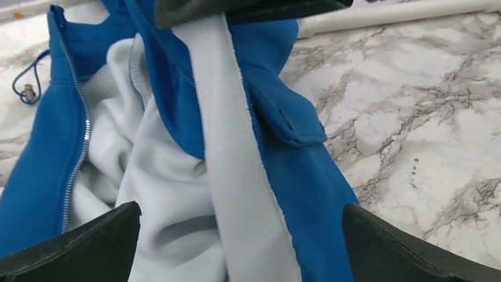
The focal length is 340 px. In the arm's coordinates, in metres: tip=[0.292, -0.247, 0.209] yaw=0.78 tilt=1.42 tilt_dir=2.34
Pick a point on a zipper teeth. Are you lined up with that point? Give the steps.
Zipper teeth: at (65, 52)
Going straight down, the gripper lands at: (240, 214)
Error right in the picture ≈ -0.163 m
Error up in the picture ≈ 0.192 m
Picture right, in the arm's axes = (cos(yaw), sin(yaw)) = (cos(0.78), sin(0.78)) = (0.711, 0.703)
Picture up, in the arm's axes = (-sin(yaw), cos(yaw)) = (-0.703, 0.711)
Move = error right * picture right + error up * picture up = -0.163 * (0.711, 0.703) + 0.192 * (-0.703, 0.711) = (-0.251, 0.022) m
New position = tip + move = (0.292, -0.247) + (-0.251, 0.022) = (0.041, -0.225) m
Distance to move = sqrt((-0.251)^2 + 0.022^2) = 0.252 m
Lined up (within 0.02 m)? 0.252 >= 0.02, so no
